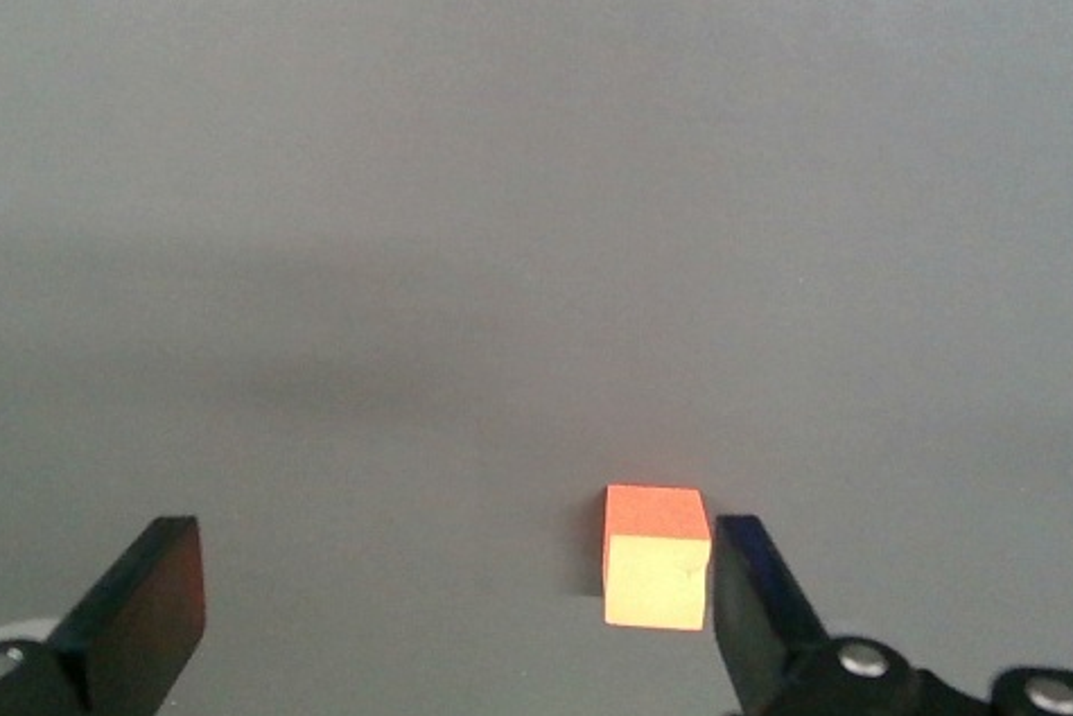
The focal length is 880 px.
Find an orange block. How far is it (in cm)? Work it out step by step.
Location: (656, 534)
Edges: (653, 625), (660, 488)
Apparent size = √((660 − 653)² + (625 − 488)²) = 137 px
Physical size ≈ 8.3 cm
Distance from the camera = focal length × physical size ÷ apparent size = 880 × 8.3 ÷ 137 = 53.3 cm
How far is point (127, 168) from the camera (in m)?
0.562
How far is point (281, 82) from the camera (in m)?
0.541
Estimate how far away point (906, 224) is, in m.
0.526
